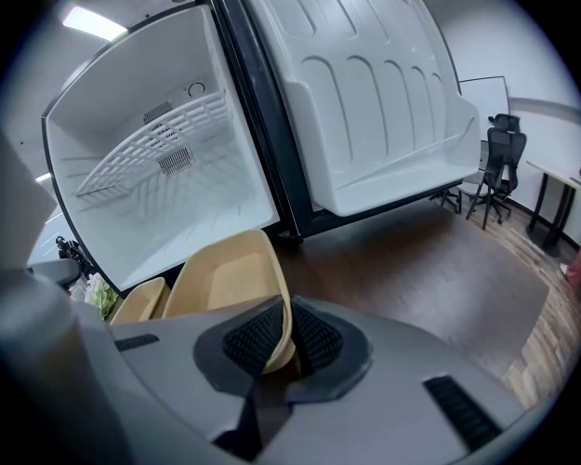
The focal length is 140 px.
The z-distance from the camera to the surface at [286, 133] is 5.2 inches.
The surface at [286, 133] lies at a distance from the surface at [300, 128] of about 0.7 inches.
Relative to the camera, the surface at [300, 128] sits at a depth of 4.8 inches.
Between the surface at [289, 121] and the surface at [215, 258], the distance is 7.5 inches.
The surface at [215, 258] appears at a camera distance of 6.9 inches.
Looking through the camera, the surface at [233, 255] is about 7.2 inches away.
In this photo, of the surface at [289, 121] and the surface at [205, 284], the one closer to the camera is the surface at [289, 121].
